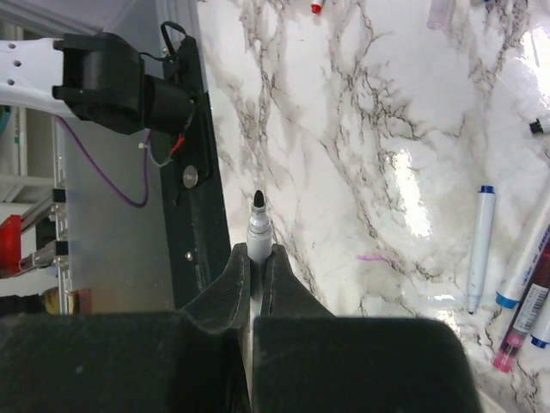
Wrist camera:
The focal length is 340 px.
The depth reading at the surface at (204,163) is 41.3 cm.
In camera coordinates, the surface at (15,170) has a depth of 173.4 cm.
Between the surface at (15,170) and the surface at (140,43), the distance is 165.1 cm.
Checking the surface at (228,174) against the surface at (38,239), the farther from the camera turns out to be the surface at (38,239).
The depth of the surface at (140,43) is 54.4 cm.
